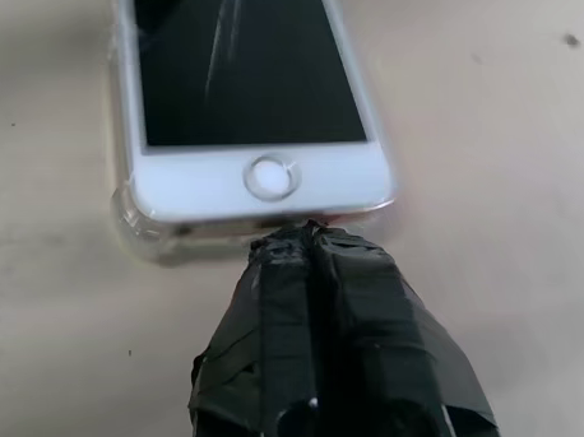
Along the viewing direction, how far away is the surface at x=123, y=385 (mm)?
=> 94mm.
Quick one: depth of the surface at x=117, y=9 (mm)?
=> 117mm.
Tell me the distance between the camera and the surface at x=523, y=393. Give it in mm.
=> 115mm.
How much distance separates the camera from the surface at x=496, y=339 (mm)?
=> 119mm.
I want to know how far the surface at x=115, y=172 is from the surface at x=496, y=339. Give it in mm.
=> 94mm.
For the log: distance between the surface at x=523, y=393 and the surface at x=123, y=385 (mm)?
=> 86mm.
Is the separation between the surface at x=12, y=339 and the camera under 65mm?
=> Nope.
